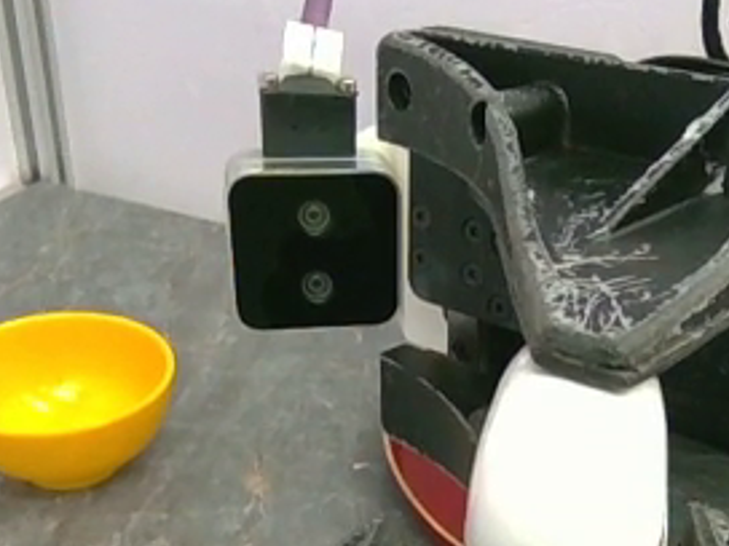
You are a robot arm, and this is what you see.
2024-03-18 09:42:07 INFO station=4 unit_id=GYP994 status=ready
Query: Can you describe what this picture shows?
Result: A scuffed black gripper with a smooth white object at its lower end and a square two-lens module beside it is over a grey mottled surface, with a yellow bowl on the left and part of a red object below.
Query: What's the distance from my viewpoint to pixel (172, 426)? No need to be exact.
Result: 62 centimetres
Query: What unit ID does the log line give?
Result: The log line gives the unit ID as GYP994.
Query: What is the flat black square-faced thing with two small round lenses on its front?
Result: It looks like a camera or sensor module, with a cable plugged into its top.
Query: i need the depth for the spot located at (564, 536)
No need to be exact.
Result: 11 centimetres
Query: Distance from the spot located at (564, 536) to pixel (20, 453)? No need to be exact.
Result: 46 centimetres
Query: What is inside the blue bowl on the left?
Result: The bowl on the left is yellow, not blue, and nothing can be seen in it.
